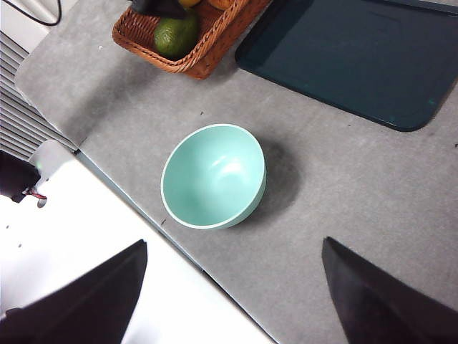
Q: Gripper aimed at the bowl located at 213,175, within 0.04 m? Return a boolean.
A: False
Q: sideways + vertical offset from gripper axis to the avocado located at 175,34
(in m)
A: 0.086 m left, 0.087 m up
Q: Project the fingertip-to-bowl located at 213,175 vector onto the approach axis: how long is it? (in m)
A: 0.265 m
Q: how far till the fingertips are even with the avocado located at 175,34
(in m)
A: 0.411 m
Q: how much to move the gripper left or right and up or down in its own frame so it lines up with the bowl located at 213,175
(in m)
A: 0.026 m left, 0.077 m down
